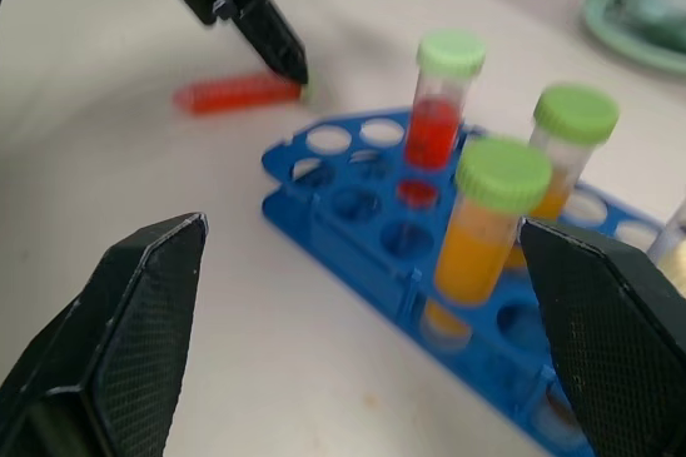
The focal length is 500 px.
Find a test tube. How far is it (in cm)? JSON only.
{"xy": [448, 54], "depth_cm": 25.2}
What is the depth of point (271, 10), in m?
0.342
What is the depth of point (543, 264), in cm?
9.0
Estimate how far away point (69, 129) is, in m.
0.375
